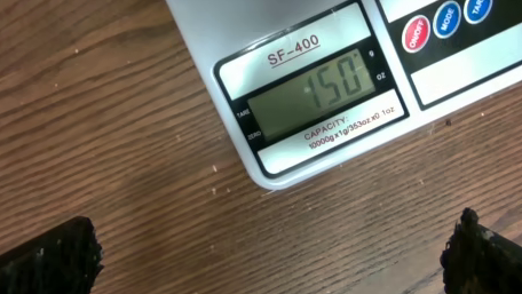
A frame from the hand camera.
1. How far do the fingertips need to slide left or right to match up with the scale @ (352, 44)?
Right 3.0 cm
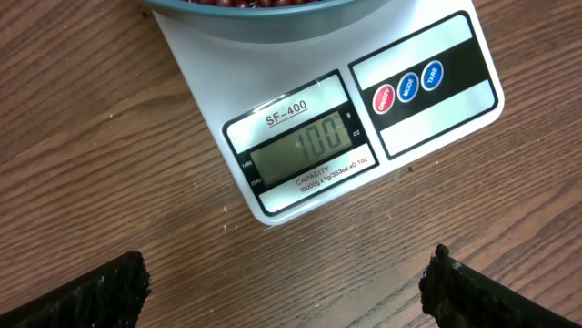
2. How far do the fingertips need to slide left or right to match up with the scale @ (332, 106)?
Right 2.2 cm
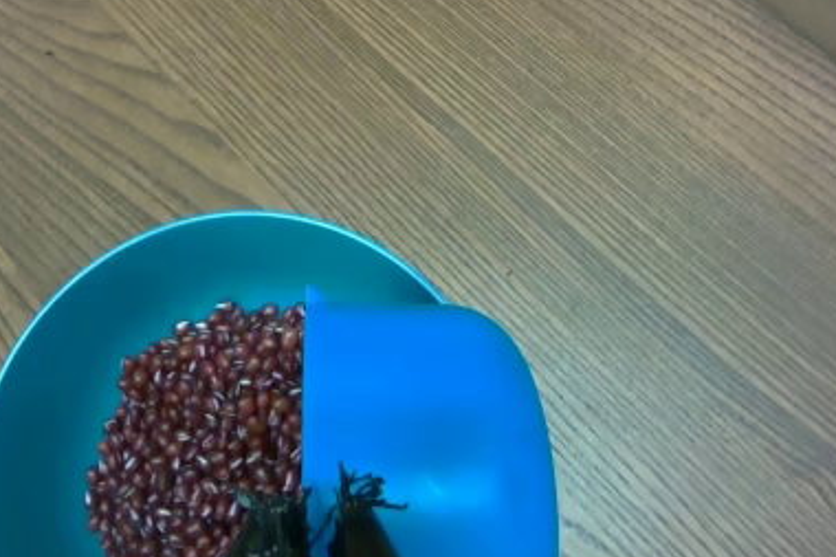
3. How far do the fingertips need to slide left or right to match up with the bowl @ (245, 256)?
Left 3.2 cm
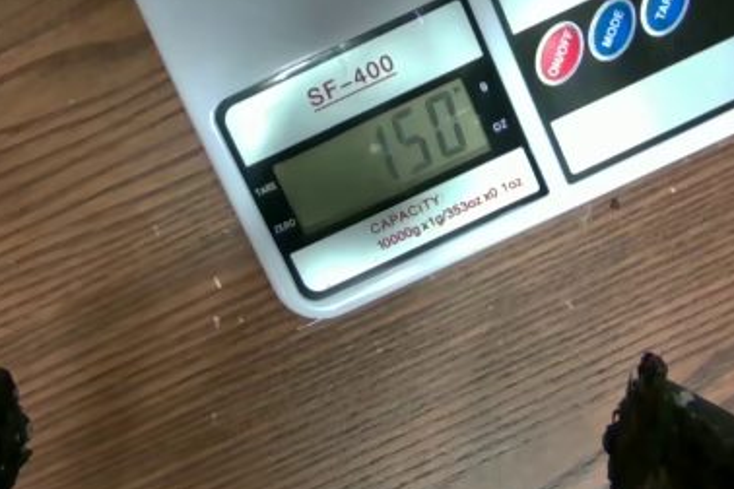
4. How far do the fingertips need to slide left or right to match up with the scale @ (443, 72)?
Right 2.8 cm
